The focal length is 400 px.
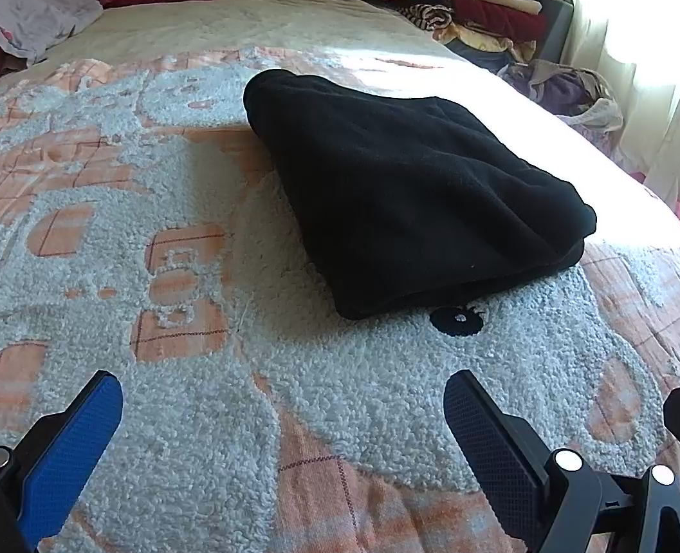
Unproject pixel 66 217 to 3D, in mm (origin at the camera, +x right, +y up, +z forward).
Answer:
(-186, 41, 223)

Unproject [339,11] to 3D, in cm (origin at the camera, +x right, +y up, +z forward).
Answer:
(2.7, 80.9, 102.8)

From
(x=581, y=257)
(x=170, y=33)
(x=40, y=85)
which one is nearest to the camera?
(x=581, y=257)

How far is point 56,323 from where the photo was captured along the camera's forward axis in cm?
16.5

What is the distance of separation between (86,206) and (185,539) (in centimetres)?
22.7

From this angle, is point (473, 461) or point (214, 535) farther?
point (214, 535)

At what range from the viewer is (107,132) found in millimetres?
311

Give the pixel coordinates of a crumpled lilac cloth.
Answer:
(23, 6)

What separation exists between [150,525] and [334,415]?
0.086 meters

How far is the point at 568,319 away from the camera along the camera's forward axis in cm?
22.6

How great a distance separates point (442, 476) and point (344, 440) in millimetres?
46

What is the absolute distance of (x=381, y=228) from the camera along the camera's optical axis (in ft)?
0.621

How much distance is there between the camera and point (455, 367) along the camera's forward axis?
0.187m

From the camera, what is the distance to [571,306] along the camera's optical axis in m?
0.235

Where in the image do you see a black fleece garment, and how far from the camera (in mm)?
[410, 192], 199 mm

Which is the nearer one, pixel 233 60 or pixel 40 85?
pixel 40 85

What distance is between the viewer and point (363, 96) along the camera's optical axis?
0.984 ft

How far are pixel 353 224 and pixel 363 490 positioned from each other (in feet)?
0.396

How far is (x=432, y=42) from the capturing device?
860 millimetres
